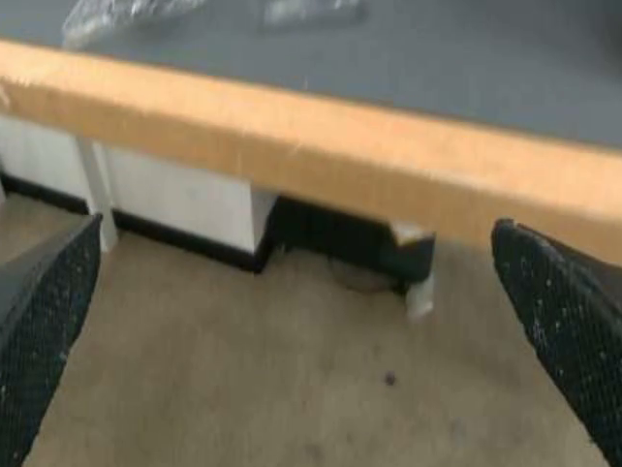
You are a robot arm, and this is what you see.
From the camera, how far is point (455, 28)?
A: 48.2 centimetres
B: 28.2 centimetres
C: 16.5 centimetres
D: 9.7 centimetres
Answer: B
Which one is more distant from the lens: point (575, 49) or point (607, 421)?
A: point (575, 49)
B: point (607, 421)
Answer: A
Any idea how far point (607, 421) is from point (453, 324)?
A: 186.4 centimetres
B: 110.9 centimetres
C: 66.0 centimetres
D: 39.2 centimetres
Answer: B
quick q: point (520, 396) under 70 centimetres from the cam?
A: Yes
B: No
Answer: B
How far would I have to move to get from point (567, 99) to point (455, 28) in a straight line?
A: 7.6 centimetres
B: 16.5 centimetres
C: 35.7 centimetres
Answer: A
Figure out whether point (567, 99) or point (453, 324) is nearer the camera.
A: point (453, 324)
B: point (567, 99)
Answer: B
